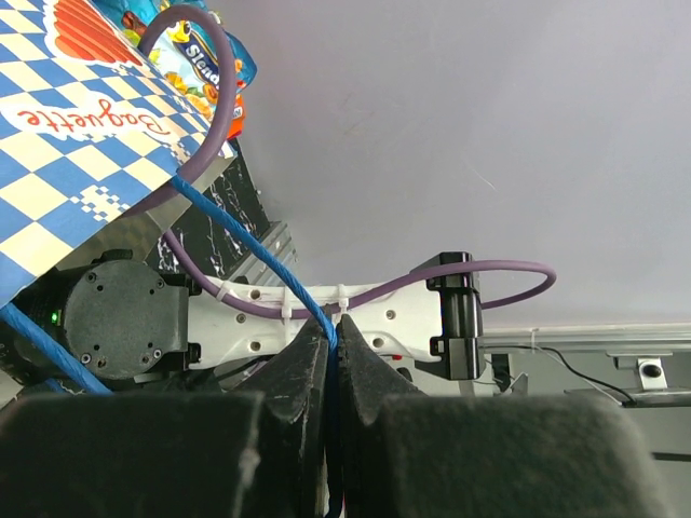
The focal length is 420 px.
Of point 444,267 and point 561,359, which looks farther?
point 561,359

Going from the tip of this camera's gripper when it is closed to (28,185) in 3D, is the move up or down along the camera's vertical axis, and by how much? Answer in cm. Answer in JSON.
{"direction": "up", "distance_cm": 4.5}

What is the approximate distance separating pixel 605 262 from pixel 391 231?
36.8 centimetres

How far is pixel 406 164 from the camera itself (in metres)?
0.714

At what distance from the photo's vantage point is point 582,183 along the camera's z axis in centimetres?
65.4

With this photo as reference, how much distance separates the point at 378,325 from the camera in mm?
294

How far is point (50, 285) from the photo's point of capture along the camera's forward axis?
0.652 feet

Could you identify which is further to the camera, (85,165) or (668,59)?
(668,59)

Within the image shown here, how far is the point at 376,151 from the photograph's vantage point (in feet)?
2.346

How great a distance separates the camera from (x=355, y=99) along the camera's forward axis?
26.66 inches

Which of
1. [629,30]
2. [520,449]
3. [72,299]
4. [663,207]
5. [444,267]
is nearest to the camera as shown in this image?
[520,449]

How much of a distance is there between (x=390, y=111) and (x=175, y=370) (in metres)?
0.542

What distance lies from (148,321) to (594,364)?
0.814 m

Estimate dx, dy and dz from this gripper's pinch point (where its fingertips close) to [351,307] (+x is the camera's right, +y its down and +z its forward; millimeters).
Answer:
(11, 12, 145)

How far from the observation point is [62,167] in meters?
0.155

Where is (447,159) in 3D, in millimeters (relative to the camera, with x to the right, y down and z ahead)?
(180, -168, 690)

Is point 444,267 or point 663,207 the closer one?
point 444,267

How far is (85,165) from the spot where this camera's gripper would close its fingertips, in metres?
0.112

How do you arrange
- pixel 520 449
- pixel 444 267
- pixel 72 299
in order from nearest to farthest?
pixel 520 449 → pixel 72 299 → pixel 444 267

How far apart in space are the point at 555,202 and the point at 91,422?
0.756m

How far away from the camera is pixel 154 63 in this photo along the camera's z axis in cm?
45.9

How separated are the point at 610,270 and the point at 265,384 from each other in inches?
31.39

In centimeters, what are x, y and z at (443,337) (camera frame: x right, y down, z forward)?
(7.5, 5.3, 29.9)

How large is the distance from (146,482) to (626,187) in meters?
0.772

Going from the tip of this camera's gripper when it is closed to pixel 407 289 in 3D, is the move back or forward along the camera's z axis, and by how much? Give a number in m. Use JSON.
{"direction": "forward", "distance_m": 0.151}

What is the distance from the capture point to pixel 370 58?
64.0 centimetres

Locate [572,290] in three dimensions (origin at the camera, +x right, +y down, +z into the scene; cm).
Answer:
(42.3, 5.2, 75.5)
